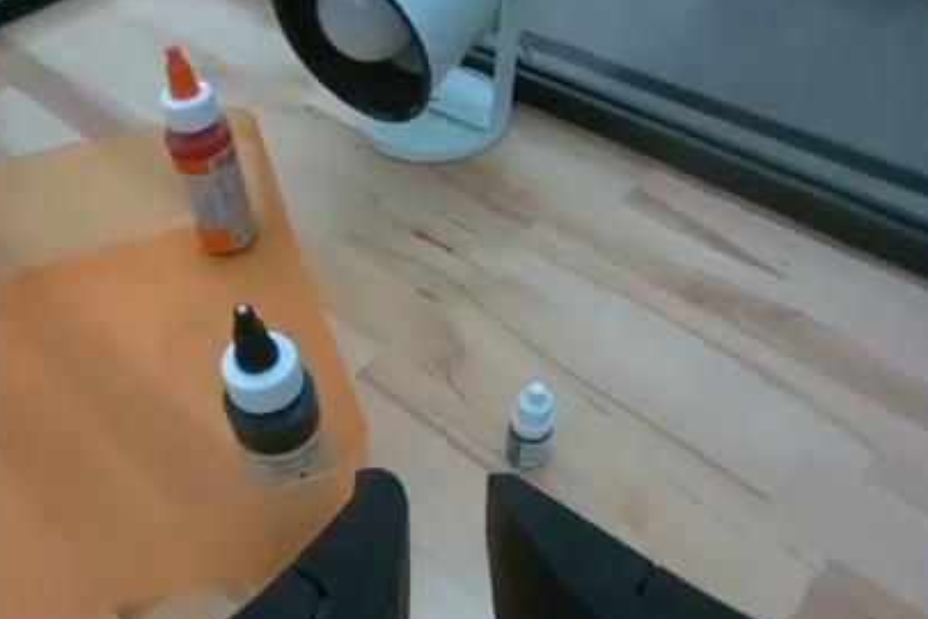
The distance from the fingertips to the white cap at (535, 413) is 21.2 cm.
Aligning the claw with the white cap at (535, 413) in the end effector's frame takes 5.5 cm to the right and 7.0 cm down.
